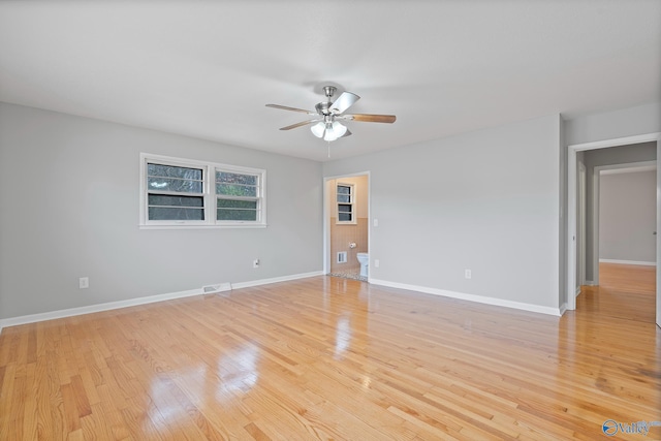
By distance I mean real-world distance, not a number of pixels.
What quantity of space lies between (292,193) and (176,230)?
226 cm

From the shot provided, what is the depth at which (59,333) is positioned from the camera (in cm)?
307

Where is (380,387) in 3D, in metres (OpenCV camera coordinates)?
(0.34, 1.13, 2.03)

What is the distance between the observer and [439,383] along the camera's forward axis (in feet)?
6.81

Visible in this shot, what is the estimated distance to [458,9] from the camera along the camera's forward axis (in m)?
1.83

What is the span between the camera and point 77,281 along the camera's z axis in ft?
12.0

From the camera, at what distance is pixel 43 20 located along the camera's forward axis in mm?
1949

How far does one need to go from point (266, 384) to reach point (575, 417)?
6.14 ft

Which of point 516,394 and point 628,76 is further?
point 628,76

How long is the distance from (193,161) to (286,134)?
4.99ft

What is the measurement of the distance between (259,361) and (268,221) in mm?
3378

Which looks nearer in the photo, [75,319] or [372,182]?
[75,319]

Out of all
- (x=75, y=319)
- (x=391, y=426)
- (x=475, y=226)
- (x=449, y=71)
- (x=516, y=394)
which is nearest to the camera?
(x=391, y=426)

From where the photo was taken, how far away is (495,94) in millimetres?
3051

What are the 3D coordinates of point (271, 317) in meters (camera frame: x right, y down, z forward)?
(-0.70, 1.15, 3.56)

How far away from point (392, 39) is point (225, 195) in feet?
12.3

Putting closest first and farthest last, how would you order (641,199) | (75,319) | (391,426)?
(391,426) → (75,319) → (641,199)

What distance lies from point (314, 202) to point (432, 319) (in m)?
3.60

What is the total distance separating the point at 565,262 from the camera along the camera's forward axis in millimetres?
3865

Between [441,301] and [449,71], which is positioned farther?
[441,301]

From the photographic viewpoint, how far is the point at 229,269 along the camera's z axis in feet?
16.6

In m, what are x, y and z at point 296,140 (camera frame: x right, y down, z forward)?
(-0.53, -1.26, 4.76)

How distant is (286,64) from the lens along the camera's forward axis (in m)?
2.47
